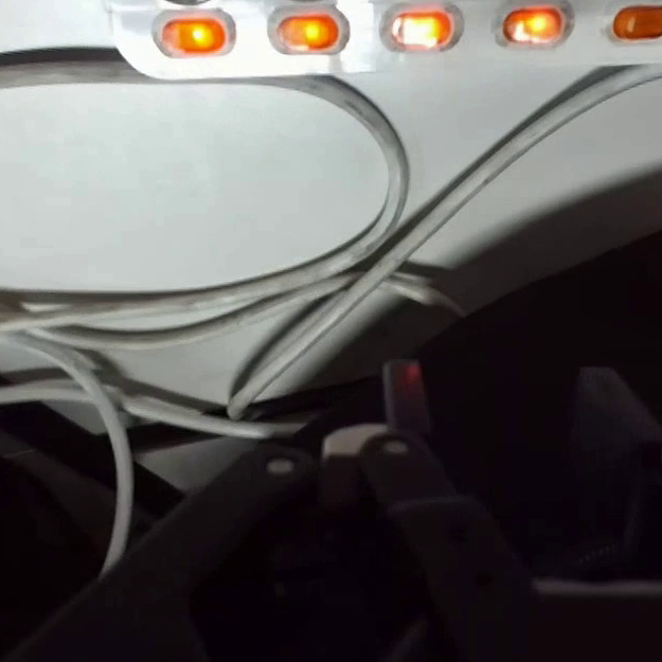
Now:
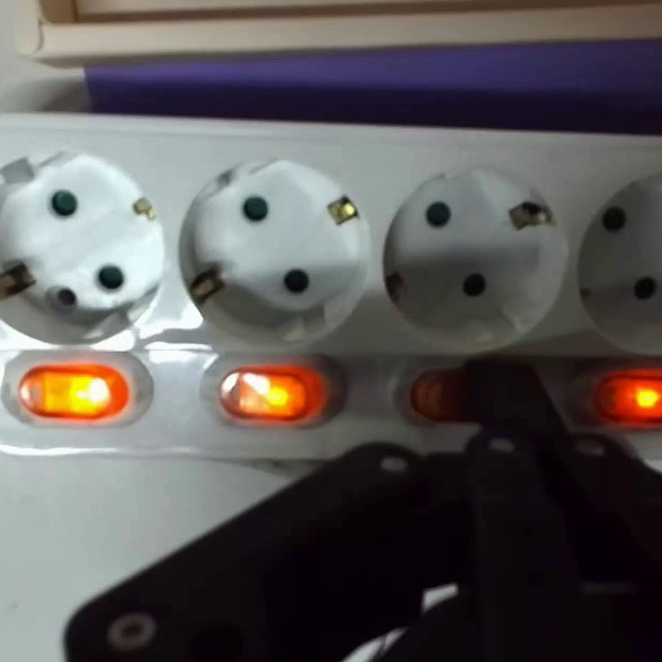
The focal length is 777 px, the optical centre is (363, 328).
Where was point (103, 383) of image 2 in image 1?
[210, 30]
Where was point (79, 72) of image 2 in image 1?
out of view
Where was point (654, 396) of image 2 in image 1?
[541, 24]
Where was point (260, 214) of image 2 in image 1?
out of view
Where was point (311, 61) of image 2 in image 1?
out of view
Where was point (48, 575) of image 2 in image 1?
[180, 165]
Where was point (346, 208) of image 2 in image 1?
out of view
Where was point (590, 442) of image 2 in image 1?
on the gripper
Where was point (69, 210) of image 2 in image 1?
out of view
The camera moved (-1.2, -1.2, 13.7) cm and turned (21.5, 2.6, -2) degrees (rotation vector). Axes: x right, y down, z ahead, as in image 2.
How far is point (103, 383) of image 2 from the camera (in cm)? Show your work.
In image 1: (210, 30)
Lens distortion: small
Corrected for the turn = (210, 30) rotated by (-21.5, -2.6, 2) degrees = (189, 328)
Parallax in x = 189 - 103 = 86 px
Pixels from centre = 189 - 363 = -174 px
Depth = (focal length * move right - pixels from centre * move ahead) / parallax = (777 * (-1.2) - (-174) * 13.7) / 86 = (-932.4 - (-2383.8)) / 86 = 1451.4 / 86 = 16.9 cm
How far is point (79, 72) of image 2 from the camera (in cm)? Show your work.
In image 1: out of view, so can't triangulate
Estimated depth ≈ 18.8 cm
